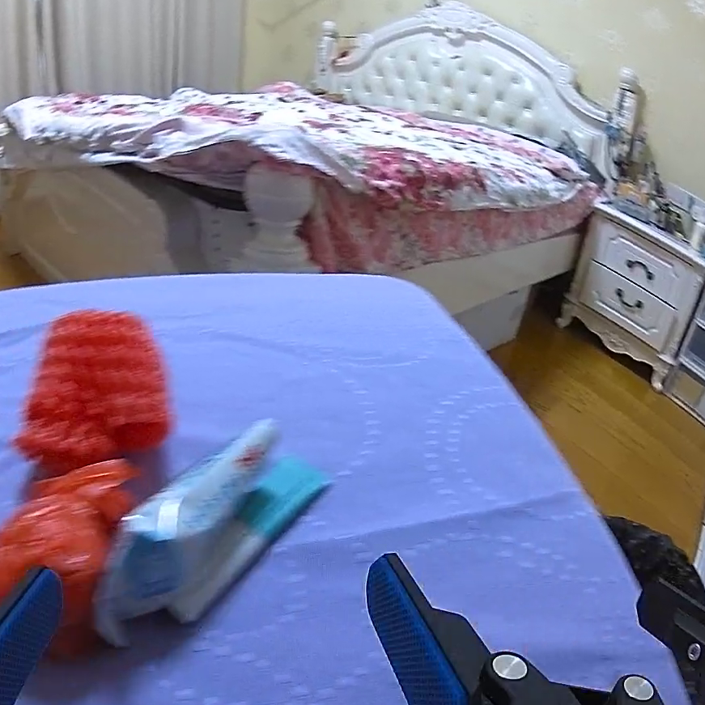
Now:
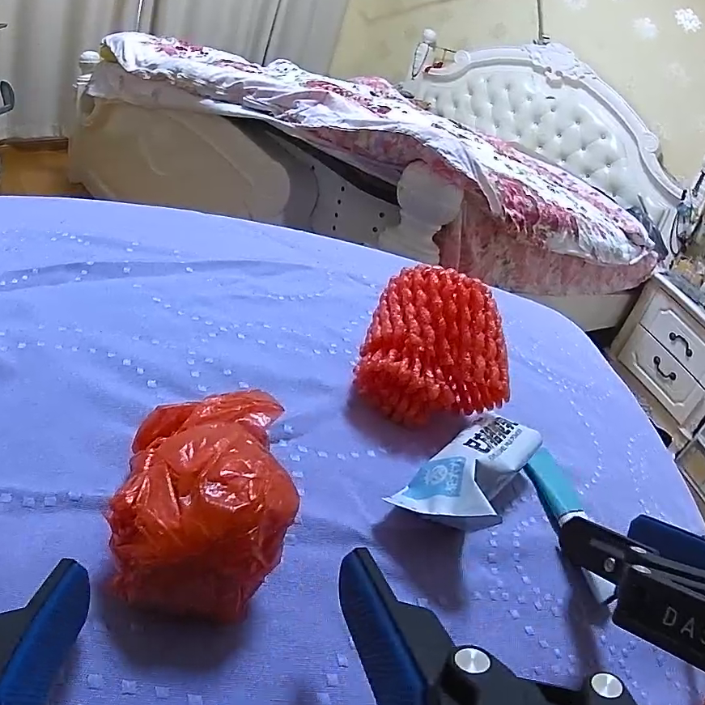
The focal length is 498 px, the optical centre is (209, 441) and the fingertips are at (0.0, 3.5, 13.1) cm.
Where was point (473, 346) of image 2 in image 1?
[115, 387]
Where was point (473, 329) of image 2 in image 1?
[112, 368]
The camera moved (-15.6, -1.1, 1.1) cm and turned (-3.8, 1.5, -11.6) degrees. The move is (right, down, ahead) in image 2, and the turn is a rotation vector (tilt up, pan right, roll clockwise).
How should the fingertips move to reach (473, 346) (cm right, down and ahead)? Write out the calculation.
In image 1: (115, 387)
Lens distortion: too large to triangulate
Depth by eye ≈ 18.9 cm
Right of the camera ≈ 11.3 cm
Down from the camera ≈ -4.1 cm
Offset = (right, down, depth) - fingertips = (11.3, -4.1, 18.9) - (0.0, 3.5, 13.1) = (11.3, -7.6, 5.8) cm
Would closing now pinch that exact spot? no
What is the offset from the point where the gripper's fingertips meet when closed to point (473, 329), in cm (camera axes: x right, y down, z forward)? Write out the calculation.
In image 1: (112, 368)
Lens distortion: too large to triangulate
Depth by eye ≈ 19.0 cm
Right of the camera ≈ 11.5 cm
Down from the camera ≈ -4.9 cm
Offset = (right, down, depth) - fingertips = (11.5, -4.9, 19.0) - (0.0, 3.5, 13.1) = (11.5, -8.4, 5.9) cm
Would closing now pinch that exact spot? no
